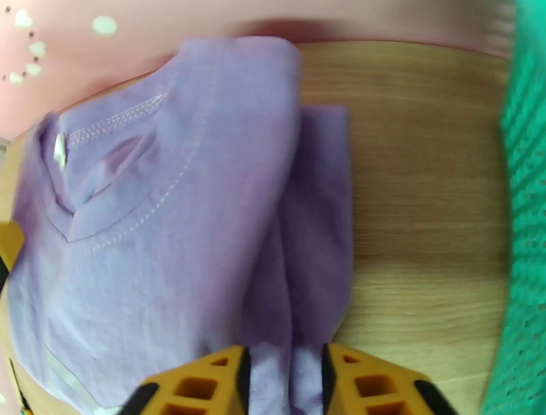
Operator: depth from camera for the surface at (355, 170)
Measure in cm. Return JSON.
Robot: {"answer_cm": 14.5}
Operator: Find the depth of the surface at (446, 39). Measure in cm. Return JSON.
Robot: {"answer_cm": 13.3}
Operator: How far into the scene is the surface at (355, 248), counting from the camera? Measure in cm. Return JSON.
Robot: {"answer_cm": 14.0}
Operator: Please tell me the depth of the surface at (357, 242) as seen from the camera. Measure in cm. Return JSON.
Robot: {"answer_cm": 14.0}
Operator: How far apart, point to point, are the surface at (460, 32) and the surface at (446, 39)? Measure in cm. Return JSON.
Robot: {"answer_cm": 1.2}
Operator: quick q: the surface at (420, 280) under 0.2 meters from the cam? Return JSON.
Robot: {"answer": true}
